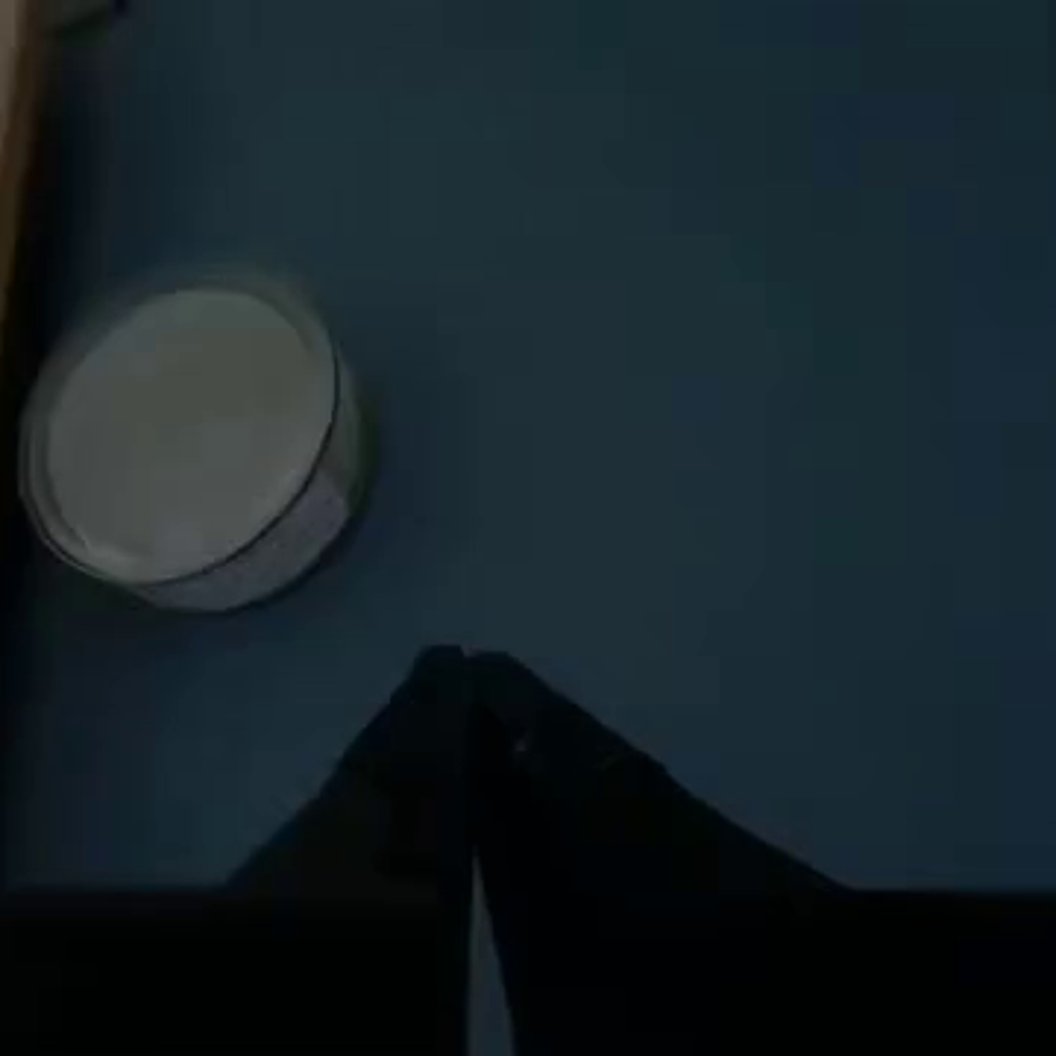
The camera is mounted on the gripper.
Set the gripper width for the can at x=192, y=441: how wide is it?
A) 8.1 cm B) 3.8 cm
A)
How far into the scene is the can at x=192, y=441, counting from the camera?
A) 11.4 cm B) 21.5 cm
B)
